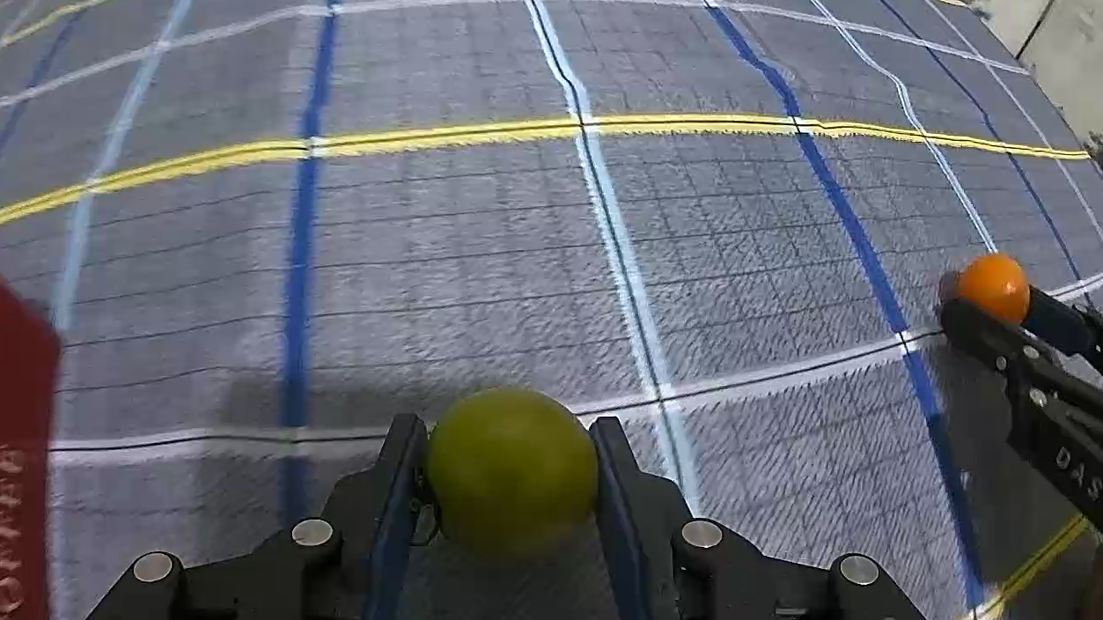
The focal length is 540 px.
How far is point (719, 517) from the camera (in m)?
0.131
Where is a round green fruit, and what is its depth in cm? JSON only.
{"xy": [513, 473], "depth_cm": 9.3}
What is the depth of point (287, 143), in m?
0.191
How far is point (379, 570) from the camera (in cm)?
7.0
